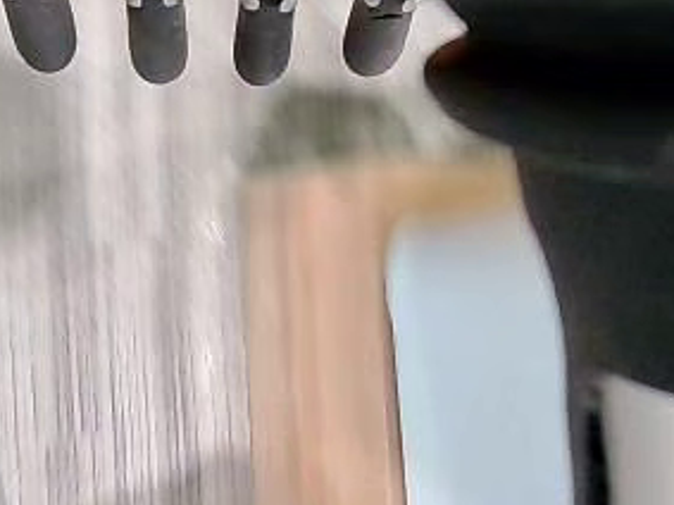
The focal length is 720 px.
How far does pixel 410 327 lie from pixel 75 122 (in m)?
0.298

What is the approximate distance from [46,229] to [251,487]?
0.948ft

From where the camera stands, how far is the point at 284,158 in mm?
655

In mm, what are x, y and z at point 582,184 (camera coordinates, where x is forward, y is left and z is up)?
(65, -21, 6)

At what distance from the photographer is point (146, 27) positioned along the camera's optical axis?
0.160 meters

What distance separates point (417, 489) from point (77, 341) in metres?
0.271

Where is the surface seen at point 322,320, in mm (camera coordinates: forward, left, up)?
(601, 12, -56)

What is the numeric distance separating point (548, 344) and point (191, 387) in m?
0.309

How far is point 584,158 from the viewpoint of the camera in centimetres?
6.0

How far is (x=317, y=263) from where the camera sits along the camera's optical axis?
23.80 inches

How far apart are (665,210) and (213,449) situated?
602 mm

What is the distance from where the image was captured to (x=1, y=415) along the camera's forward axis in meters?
0.516

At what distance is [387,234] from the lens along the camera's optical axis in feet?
1.770

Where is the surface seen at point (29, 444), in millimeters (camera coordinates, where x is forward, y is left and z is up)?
(531, 230, -145)

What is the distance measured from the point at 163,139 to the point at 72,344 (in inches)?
7.11

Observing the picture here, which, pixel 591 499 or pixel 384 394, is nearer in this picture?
pixel 591 499

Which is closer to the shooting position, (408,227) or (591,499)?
(591,499)

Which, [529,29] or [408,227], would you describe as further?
[408,227]

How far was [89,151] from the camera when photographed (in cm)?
54.7

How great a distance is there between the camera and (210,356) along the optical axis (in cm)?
61.7

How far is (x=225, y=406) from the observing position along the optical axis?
62.6 centimetres
